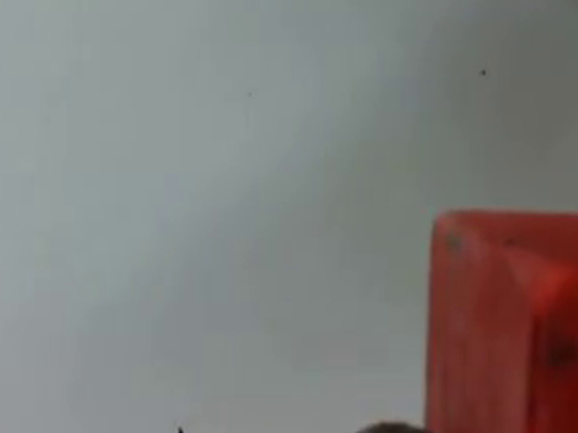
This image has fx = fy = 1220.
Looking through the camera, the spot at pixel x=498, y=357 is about 9.3 centimeters away.
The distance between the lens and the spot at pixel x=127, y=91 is 30.6 centimeters.
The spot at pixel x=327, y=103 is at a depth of 30.6 centimeters.
